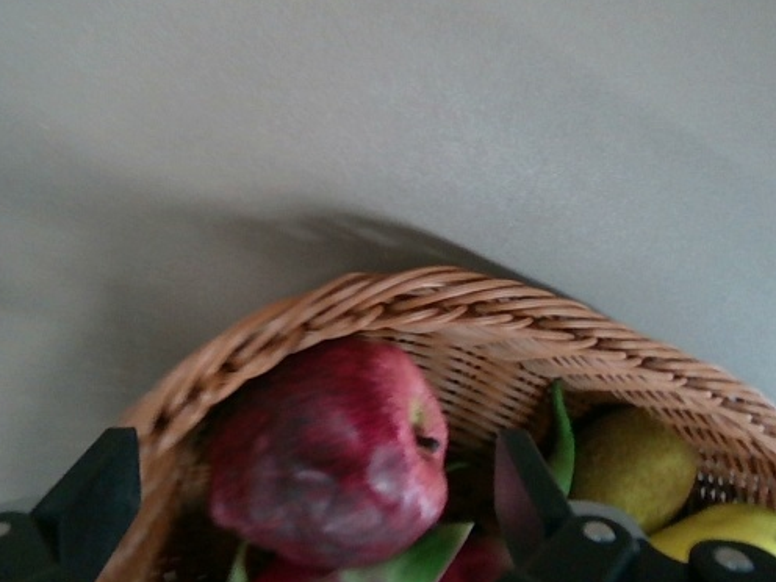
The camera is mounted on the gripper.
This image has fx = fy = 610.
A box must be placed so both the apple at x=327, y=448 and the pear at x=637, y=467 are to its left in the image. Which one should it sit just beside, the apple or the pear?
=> the pear
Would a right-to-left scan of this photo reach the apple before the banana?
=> no
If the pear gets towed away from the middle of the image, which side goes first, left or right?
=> right
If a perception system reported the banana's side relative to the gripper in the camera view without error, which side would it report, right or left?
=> right
